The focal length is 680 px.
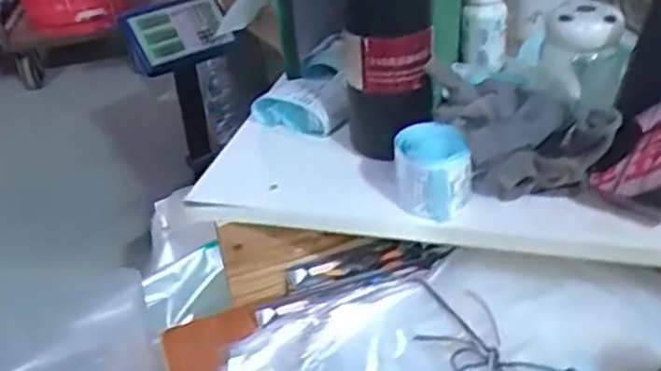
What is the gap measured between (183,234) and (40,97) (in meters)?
1.37

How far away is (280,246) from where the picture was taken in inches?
25.71

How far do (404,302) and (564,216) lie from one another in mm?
150

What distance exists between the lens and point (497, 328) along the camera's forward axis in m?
0.55

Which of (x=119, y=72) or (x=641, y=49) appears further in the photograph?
(x=119, y=72)

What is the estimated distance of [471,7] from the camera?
0.73 m

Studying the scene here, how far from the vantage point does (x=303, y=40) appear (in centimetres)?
78.3

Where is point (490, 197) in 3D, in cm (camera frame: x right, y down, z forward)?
(13.8, 1.0, 58.8)

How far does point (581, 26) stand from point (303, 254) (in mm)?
326

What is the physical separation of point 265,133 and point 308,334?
0.25 m

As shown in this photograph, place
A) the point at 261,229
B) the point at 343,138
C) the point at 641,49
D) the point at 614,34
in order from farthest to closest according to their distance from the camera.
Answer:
the point at 343,138
the point at 261,229
the point at 614,34
the point at 641,49

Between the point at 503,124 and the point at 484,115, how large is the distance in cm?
2.3

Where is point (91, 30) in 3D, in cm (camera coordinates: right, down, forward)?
(-79.1, -51.4, 225.2)

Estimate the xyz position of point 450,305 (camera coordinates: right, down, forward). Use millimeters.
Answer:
(101, 101, 575)

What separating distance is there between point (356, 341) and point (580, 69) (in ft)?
1.13

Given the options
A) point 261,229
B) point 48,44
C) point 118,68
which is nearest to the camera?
point 261,229

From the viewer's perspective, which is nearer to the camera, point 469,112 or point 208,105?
point 469,112

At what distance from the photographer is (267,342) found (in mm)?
606

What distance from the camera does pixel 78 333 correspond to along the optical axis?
86.4 centimetres

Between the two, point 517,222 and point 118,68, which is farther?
point 118,68

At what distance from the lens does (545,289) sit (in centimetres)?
56.9

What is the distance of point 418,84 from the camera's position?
0.62 metres

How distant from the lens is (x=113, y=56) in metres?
2.26
